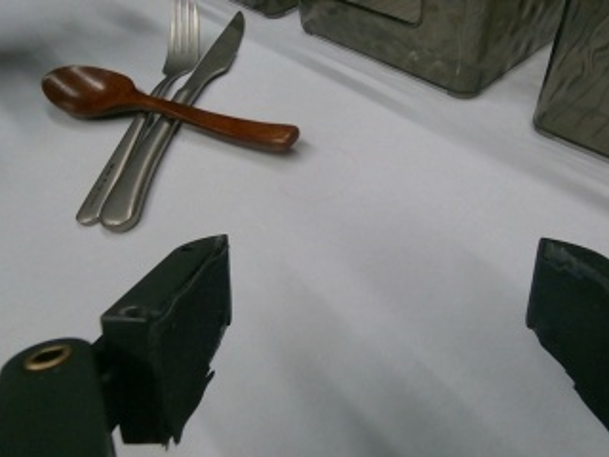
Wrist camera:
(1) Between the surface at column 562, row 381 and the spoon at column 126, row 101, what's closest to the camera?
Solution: The surface at column 562, row 381, it seems.
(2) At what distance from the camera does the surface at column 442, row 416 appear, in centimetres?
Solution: It's 12.0 centimetres away.
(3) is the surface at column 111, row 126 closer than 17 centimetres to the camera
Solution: no
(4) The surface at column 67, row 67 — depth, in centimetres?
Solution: The depth is 26.9 centimetres.
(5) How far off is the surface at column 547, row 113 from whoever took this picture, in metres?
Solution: The depth is 0.186 metres.
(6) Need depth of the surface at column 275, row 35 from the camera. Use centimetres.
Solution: Approximately 30.5 centimetres.
